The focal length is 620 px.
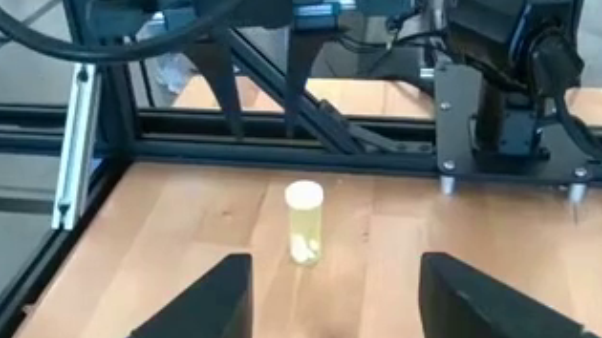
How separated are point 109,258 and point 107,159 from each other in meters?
0.138

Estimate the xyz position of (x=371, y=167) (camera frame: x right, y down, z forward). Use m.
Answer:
(0.063, -0.002, 0.562)

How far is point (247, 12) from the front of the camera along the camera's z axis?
32.6 centimetres

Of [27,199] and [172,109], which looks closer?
[27,199]

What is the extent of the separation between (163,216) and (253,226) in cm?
7.9

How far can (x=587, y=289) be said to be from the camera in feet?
1.440

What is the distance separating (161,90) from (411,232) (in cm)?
33.6

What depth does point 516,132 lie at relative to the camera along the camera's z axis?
531 mm

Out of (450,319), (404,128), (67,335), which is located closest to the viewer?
(450,319)

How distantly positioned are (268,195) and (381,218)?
3.98 inches

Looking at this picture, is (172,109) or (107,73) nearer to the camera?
(107,73)

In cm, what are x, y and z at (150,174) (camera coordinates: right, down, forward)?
(-14.2, 0.5, 58.0)

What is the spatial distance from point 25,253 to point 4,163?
6.09 inches

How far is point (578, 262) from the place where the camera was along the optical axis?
0.461 metres

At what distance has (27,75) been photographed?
255.2cm

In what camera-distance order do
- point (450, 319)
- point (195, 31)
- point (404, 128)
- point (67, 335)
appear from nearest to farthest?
point (450, 319) → point (195, 31) → point (67, 335) → point (404, 128)

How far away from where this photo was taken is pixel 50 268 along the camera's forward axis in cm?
47.9

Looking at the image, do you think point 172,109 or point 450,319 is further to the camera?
point 172,109

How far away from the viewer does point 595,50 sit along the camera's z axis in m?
2.633

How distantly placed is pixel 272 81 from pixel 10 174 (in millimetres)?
275

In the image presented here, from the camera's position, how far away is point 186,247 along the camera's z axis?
491 millimetres

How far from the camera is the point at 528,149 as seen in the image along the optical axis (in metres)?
0.537

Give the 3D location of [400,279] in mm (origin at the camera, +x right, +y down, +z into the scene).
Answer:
(72, 81, 452)
